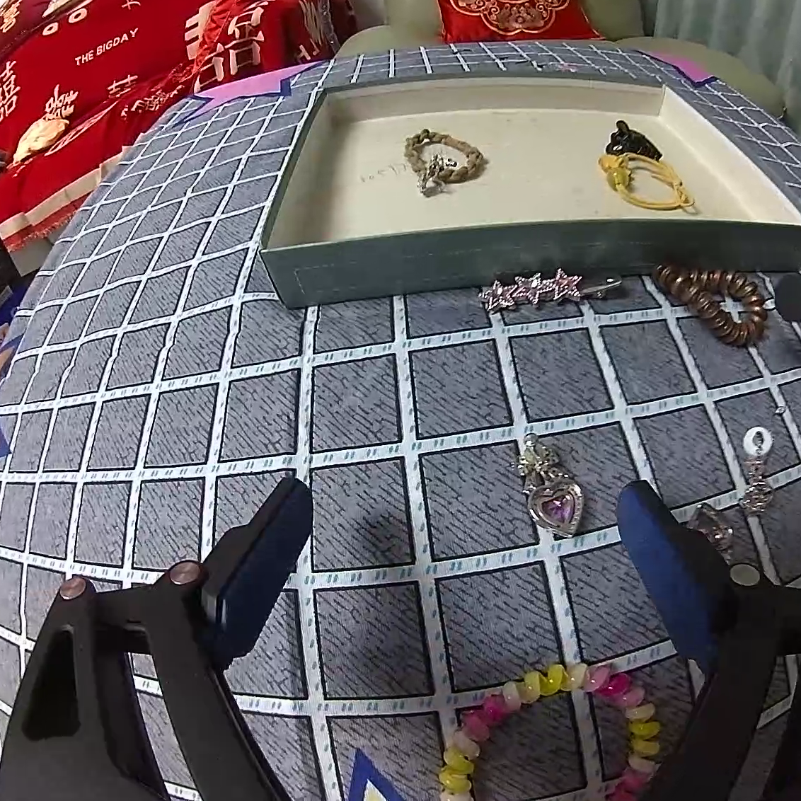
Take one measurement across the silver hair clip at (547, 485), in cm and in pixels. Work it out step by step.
Real size ≈ 1.7 cm
Edges: (524, 492), (573, 478)
Size in the image = √((573 - 524)² + (492 - 478)²) = 51 px
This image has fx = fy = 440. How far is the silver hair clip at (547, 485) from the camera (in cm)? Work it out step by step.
Distance from the camera = focal length · real size / size in the image = 440 · 1.7 / 51 = 14.7 cm
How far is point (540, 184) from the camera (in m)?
0.24
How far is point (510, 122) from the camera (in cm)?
29.3
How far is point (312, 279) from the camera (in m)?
0.18
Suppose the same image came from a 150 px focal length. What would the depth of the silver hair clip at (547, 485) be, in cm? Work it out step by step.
Distance from the camera = focal length · real size / size in the image = 150 · 1.7 / 51 = 5.0 cm
